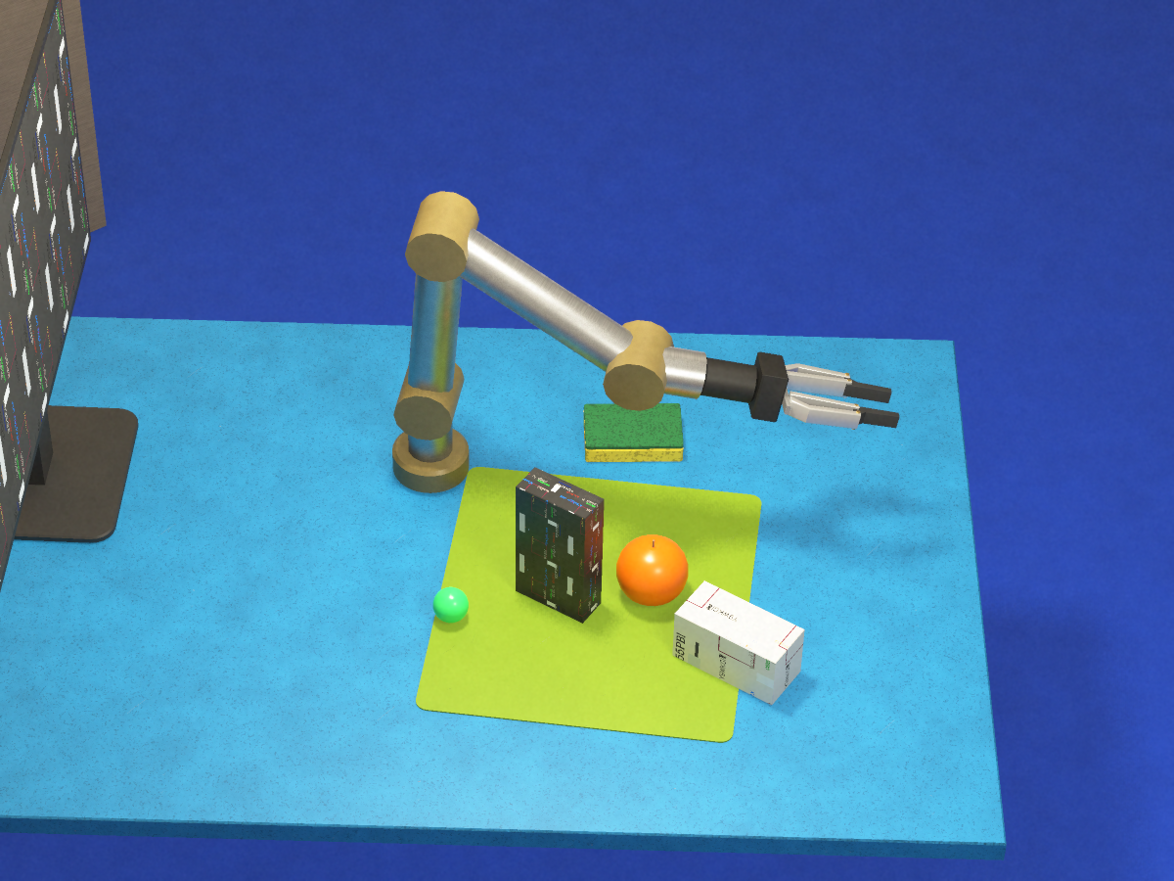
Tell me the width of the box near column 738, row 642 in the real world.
0.1 metres
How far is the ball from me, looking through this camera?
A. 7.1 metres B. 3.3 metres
B.
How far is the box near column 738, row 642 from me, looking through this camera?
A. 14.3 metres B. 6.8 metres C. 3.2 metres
C.
